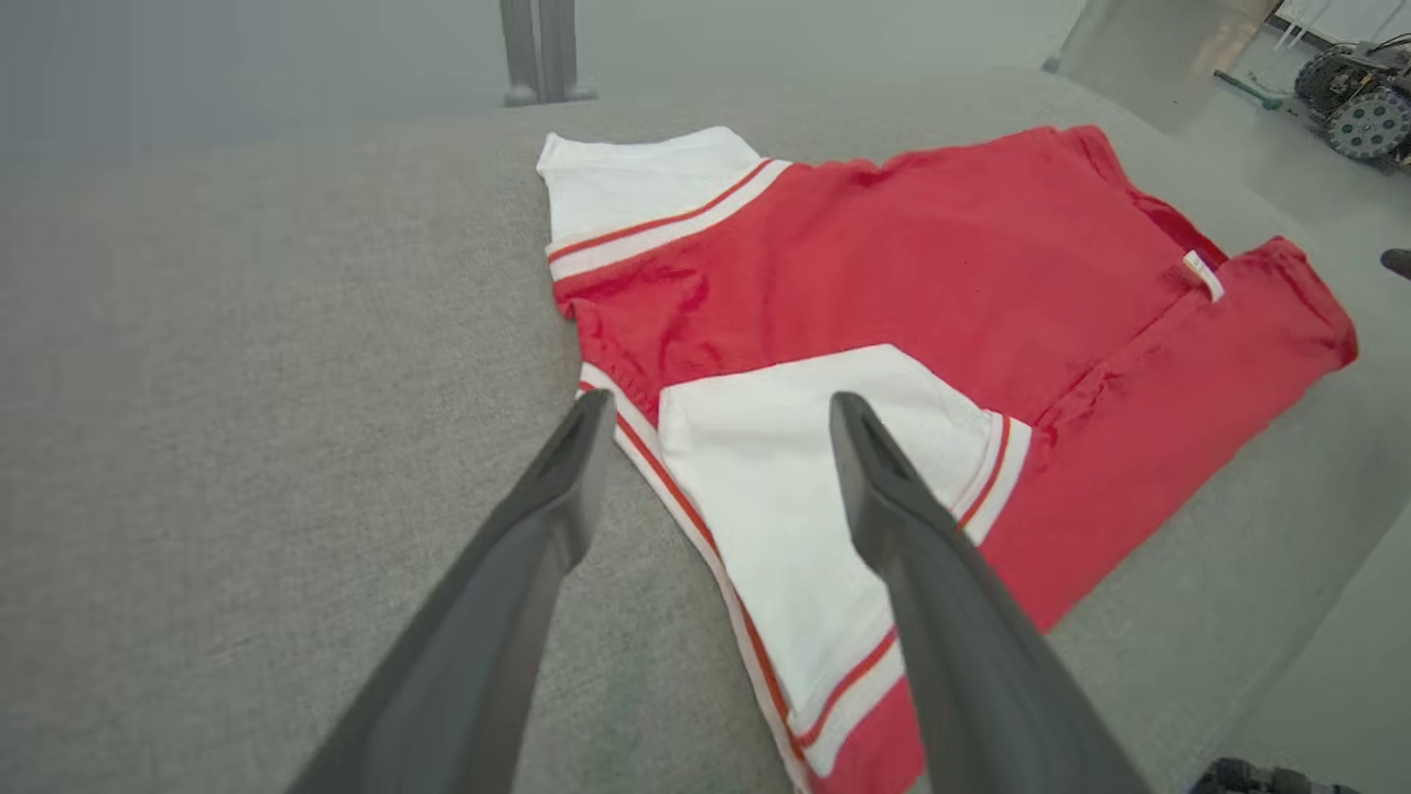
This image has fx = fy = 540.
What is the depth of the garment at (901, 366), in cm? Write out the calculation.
Physical span ~ 31.5 cm
Edge pixels: (682, 137), (1102, 575)
Span in pixels = sqrt((1102 - 682)**2 + (575 - 137)**2) = 607 px
Distance = focal length * physical span / span in pixels = 540 * 31.5 / 607 = 28.0 cm
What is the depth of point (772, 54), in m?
0.743
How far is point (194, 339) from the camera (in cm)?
21.4
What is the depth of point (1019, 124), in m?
0.457
